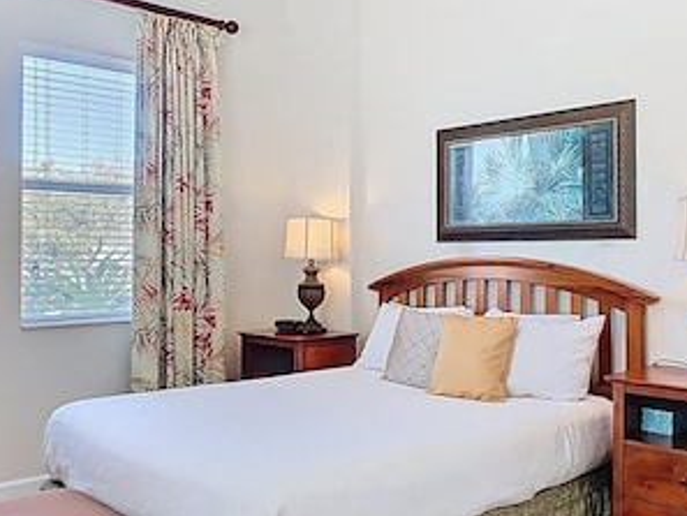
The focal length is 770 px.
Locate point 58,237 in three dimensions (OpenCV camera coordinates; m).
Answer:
(-1.54, -0.11, 4.10)

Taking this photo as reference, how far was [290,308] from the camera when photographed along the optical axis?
512 centimetres

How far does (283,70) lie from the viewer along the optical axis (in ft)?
16.7

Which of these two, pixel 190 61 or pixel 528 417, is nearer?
pixel 528 417

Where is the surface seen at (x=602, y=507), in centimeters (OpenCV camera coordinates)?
(109, 105, 330)

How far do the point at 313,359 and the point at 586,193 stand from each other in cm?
175

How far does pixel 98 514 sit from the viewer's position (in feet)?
7.81

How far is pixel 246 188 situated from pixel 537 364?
7.44 ft

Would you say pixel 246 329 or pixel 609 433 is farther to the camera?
pixel 246 329

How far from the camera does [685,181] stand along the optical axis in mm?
3438

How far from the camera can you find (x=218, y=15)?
4730 millimetres

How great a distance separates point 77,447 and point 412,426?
3.94ft

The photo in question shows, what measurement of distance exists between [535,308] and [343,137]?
172 centimetres

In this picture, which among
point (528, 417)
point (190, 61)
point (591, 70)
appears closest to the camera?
point (528, 417)

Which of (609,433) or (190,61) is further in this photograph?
(190,61)

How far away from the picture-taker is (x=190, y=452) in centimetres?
239

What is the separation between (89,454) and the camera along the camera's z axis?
2644mm

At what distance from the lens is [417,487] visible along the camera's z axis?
245 cm

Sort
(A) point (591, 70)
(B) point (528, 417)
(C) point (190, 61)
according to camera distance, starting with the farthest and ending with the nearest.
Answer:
(C) point (190, 61) → (A) point (591, 70) → (B) point (528, 417)

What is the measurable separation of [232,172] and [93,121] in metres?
0.93

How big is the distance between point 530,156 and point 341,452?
2151mm

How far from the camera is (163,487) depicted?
2.30 metres

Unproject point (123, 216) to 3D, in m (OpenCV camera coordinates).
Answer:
(-1.26, -0.24, 4.35)
